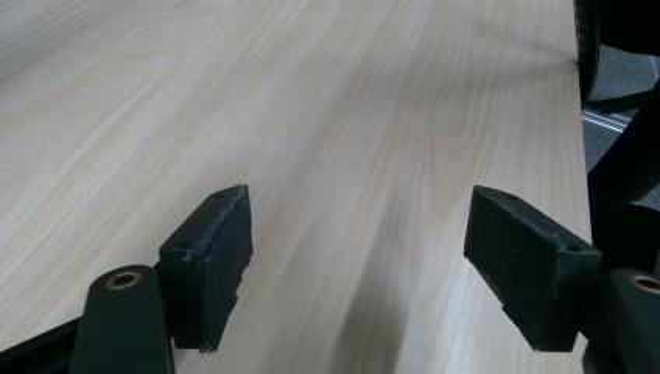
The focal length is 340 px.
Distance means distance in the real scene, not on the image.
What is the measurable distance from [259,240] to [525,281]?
0.311 ft

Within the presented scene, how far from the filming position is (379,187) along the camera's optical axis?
15.6 cm

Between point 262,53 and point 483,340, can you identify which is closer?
point 483,340

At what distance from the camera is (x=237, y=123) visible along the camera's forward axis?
0.17 metres

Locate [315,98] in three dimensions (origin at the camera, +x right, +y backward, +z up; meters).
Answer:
(-0.008, -0.183, 0.048)

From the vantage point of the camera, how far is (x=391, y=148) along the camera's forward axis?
0.557 ft

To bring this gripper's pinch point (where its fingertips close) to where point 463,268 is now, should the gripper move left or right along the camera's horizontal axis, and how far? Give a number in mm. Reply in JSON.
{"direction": "right", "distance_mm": 45}

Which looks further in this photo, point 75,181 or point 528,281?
point 75,181

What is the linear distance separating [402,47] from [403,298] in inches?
6.24

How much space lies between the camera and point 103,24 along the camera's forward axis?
0.646 feet

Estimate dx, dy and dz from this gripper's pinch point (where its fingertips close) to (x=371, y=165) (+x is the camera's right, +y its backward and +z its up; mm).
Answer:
(10, -49, 18)

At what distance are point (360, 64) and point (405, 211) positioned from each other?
3.91 inches

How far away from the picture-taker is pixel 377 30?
0.22 m

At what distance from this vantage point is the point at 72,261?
0.12 metres

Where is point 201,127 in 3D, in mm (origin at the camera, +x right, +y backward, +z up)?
(-63, -165, 29)

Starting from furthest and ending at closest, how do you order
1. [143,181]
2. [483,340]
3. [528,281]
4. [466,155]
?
1. [466,155]
2. [143,181]
3. [483,340]
4. [528,281]

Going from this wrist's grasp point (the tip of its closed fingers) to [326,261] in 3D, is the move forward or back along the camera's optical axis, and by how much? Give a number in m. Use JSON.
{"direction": "forward", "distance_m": 0.021}

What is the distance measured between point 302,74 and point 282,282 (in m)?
0.12

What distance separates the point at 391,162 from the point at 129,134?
0.12m

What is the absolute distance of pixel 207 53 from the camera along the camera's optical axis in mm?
193

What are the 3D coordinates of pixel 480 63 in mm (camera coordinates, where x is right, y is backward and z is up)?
(96, -216, 80)

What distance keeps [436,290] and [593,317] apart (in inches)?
2.77

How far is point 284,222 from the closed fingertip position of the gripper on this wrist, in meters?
0.04

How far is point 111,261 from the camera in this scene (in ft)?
0.41

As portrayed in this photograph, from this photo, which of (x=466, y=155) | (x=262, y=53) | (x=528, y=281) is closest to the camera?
(x=528, y=281)

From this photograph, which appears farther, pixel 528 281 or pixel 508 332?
pixel 508 332

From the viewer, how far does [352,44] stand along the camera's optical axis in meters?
0.21
